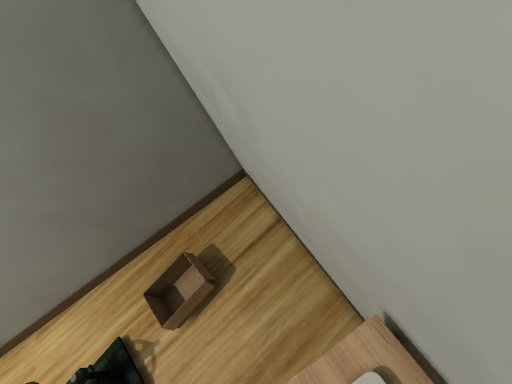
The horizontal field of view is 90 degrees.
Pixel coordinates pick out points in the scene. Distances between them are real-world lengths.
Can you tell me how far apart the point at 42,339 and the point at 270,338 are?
5.038ft

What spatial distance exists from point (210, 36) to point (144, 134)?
3.144 feet

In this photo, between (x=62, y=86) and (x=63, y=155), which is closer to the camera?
(x=62, y=86)

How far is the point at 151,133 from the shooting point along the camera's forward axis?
1.203 meters

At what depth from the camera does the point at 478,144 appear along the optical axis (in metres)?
0.105

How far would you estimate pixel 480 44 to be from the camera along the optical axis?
0.082 metres

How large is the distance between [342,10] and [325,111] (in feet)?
0.276

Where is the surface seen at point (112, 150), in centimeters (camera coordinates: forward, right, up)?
(115.9, -65.3, 18.9)

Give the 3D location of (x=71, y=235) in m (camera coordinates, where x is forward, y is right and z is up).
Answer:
(1.352, -0.979, -0.231)

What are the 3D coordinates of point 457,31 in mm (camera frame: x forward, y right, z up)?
(86, 68, 54)

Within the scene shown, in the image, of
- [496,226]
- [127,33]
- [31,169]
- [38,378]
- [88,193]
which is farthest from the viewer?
[38,378]

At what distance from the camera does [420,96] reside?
11.5cm

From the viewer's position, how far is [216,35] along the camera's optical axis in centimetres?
32.2

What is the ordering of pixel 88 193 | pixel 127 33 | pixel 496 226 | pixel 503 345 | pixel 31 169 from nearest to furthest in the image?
pixel 496 226 < pixel 503 345 < pixel 127 33 < pixel 31 169 < pixel 88 193

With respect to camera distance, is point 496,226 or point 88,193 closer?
point 496,226

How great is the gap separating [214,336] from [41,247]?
3.283ft

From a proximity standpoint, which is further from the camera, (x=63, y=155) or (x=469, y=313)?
(x=63, y=155)

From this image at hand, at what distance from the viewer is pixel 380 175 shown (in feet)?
0.628

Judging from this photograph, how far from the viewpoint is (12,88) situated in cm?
84.2

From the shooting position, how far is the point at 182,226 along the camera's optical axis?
1.734m

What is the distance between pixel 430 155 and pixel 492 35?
65 mm

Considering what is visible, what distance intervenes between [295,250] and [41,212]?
4.123ft

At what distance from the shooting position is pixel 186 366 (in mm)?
1306
